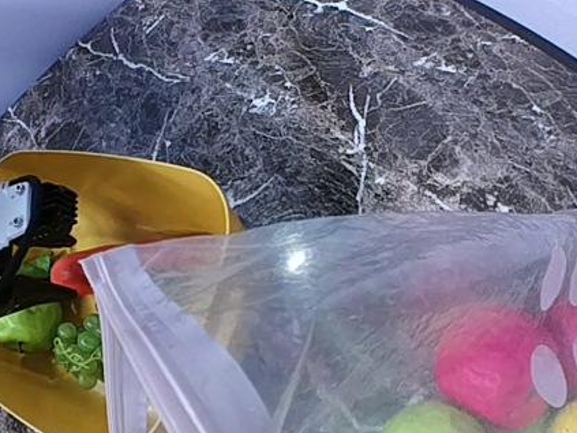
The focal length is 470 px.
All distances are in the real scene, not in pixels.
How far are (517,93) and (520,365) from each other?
0.27 m

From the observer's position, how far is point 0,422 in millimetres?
408

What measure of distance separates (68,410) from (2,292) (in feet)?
0.36

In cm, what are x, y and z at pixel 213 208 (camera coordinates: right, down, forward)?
(-5.3, -0.6, 32.9)

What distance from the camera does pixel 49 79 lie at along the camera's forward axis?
65.8 cm

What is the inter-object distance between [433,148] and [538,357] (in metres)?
0.21

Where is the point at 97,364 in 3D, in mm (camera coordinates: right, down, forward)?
(-162, 125, 362)

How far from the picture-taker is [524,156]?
368 mm

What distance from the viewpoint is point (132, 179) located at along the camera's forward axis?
363mm

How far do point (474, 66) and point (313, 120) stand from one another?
171mm

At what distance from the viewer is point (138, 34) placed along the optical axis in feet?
2.04

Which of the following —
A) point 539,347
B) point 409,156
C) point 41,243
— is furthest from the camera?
point 409,156

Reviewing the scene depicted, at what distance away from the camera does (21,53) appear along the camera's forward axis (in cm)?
65.6

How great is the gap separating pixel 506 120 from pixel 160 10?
1.653ft

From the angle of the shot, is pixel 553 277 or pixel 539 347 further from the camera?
pixel 553 277

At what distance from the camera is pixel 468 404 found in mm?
231

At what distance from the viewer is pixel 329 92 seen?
461 millimetres

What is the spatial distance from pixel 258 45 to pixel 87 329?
1.191ft

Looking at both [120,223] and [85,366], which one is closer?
[85,366]

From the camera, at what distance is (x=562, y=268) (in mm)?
292

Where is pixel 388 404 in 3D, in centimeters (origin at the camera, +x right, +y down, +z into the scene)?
(5.7, 10.3, 24.1)

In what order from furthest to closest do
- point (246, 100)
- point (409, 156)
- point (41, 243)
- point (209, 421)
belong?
1. point (246, 100)
2. point (409, 156)
3. point (41, 243)
4. point (209, 421)

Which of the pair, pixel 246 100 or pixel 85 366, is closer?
pixel 85 366
